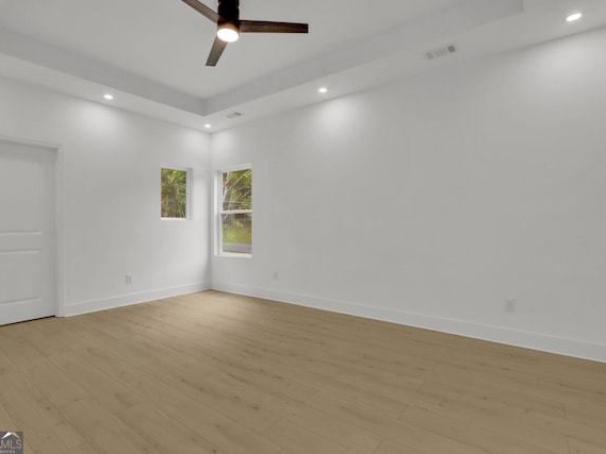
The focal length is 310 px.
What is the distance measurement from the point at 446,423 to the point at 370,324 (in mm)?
1882

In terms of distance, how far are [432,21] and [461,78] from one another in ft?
2.28

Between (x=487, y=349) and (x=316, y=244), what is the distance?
234cm

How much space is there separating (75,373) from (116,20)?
10.5 feet

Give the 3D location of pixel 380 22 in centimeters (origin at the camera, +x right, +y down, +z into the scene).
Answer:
(78, -205, 316)

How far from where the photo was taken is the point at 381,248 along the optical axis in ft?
12.9

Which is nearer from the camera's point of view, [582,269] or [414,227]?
[582,269]

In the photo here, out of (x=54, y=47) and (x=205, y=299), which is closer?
(x=54, y=47)

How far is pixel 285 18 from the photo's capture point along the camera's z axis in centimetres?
305

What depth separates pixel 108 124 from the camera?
4385 millimetres

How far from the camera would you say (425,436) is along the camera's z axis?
173 centimetres

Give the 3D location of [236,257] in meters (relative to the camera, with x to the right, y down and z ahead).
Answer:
(-1.15, 0.54, 5.38)

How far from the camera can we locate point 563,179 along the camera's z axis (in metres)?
2.92

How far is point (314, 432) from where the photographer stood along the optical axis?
1752mm

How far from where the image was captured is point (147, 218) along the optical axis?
15.9 feet

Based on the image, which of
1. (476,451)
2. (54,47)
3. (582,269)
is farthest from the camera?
(54,47)

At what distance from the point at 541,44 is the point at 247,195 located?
166 inches

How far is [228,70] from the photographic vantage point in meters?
4.03

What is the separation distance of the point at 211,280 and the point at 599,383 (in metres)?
5.20

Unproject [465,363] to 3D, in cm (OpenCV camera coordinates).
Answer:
(138, 116, 269)

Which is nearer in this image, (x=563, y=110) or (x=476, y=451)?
(x=476, y=451)

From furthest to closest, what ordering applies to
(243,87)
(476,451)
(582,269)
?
1. (243,87)
2. (582,269)
3. (476,451)

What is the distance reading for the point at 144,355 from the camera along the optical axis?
109 inches
